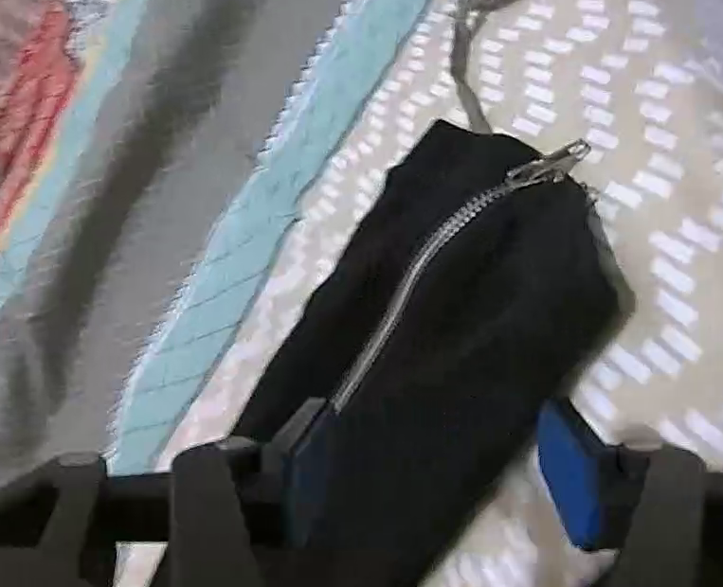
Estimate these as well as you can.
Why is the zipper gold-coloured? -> It isn't; it's silver-coloured
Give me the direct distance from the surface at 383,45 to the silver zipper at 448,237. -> 121 mm or so.
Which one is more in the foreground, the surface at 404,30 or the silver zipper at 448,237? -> Pretty sure it's the silver zipper at 448,237.
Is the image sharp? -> No, it's somewhat blurry
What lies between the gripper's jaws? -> A black fabric item
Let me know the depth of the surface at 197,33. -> About 491 mm.
